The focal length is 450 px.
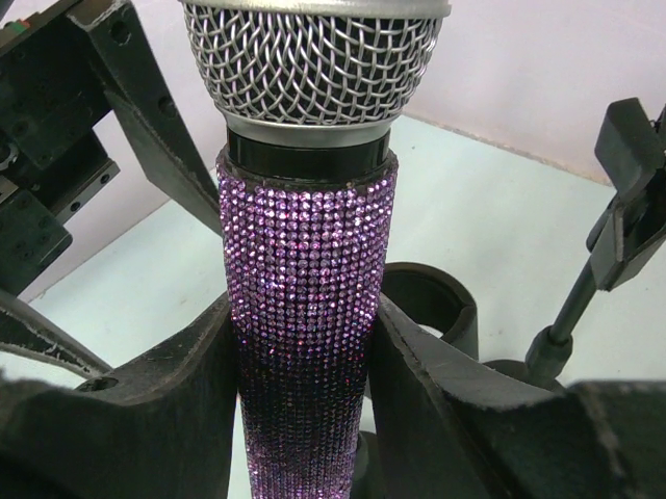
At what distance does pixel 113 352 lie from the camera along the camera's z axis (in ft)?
1.641

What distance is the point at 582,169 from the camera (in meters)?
0.628

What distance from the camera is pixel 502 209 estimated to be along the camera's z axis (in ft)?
1.934

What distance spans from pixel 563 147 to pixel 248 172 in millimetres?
646

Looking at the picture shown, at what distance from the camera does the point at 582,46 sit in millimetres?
536

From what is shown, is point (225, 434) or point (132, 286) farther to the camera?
point (132, 286)

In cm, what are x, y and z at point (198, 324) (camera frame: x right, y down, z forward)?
(-3.3, 1.9, 10.9)

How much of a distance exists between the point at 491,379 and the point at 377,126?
50 mm

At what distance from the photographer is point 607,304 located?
1.592ft

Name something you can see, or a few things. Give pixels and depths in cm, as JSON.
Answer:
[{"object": "spring clip", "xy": [641, 198], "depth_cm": 16.7}]

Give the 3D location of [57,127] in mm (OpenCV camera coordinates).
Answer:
(-108, -48, 167)

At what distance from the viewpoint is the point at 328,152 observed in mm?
83

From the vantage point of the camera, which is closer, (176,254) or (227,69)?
(227,69)

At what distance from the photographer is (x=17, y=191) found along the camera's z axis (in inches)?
6.79

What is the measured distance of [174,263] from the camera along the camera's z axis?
582mm

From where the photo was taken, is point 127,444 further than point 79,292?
No

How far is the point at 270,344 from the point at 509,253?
0.489 meters

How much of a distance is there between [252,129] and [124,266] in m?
0.575
